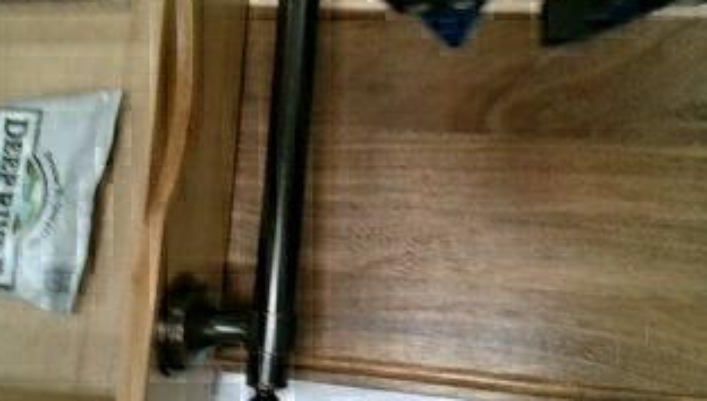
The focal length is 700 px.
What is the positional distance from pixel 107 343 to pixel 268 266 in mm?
130

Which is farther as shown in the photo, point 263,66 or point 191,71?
point 263,66

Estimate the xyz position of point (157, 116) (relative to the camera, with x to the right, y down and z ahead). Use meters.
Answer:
(-0.092, -0.039, 0.332)

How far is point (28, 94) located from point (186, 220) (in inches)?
6.23

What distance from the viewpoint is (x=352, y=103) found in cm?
41.5

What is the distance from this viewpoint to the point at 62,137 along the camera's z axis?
0.400m

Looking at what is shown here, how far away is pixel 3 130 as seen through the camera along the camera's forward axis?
39.9 centimetres

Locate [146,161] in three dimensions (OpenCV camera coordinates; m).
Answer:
(-0.096, -0.018, 0.328)

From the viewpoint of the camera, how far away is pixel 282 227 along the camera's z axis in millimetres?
341

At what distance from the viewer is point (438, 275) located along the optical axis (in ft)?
1.291

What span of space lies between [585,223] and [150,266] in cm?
23.0

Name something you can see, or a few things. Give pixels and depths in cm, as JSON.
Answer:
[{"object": "handle", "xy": [282, 175], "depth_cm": 34.4}, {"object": "cutting board", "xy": [558, 209], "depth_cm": 38.6}]

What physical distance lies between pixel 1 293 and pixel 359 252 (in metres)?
0.199

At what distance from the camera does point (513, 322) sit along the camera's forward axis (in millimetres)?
383

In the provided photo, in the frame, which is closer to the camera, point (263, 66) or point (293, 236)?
point (293, 236)

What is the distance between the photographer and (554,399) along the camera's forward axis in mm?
375

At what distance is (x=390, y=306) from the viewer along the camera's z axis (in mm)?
396
